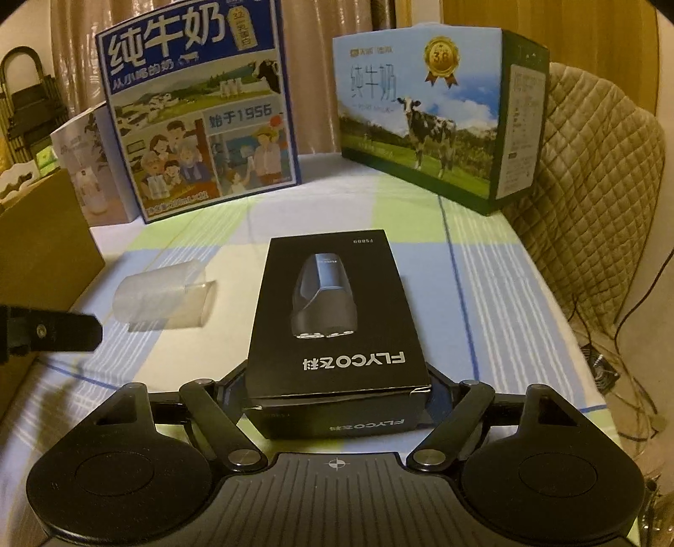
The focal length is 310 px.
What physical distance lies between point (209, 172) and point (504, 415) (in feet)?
1.289

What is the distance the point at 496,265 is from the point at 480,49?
0.681ft

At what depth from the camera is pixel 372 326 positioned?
0.430ft

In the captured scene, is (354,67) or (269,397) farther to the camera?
(354,67)

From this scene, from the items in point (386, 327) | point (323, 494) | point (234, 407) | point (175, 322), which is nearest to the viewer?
point (323, 494)

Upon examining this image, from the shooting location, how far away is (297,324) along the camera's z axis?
133 millimetres

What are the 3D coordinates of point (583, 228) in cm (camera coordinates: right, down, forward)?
(46.0, -11.5, 44.7)

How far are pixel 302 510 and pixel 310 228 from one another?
0.938 feet

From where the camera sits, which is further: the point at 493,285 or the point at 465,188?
the point at 465,188

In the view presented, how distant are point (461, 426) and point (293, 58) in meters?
1.418

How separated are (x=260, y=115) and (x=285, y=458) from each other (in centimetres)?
37.4

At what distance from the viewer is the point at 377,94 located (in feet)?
1.142

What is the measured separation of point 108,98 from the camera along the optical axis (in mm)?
247

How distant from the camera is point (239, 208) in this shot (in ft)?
1.207

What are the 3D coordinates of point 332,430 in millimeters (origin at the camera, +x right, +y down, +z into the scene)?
(-2, 59, 124)

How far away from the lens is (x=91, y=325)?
0.383 feet

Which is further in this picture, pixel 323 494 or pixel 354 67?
pixel 354 67

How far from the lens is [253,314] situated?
0.225m

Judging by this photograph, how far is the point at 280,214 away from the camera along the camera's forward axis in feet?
1.121

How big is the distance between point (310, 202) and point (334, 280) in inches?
9.11

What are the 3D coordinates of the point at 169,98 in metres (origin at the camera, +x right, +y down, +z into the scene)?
(-0.194, -0.224, 0.278)

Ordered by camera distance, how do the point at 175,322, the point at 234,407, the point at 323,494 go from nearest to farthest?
the point at 323,494, the point at 234,407, the point at 175,322

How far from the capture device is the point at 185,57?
25.2 centimetres
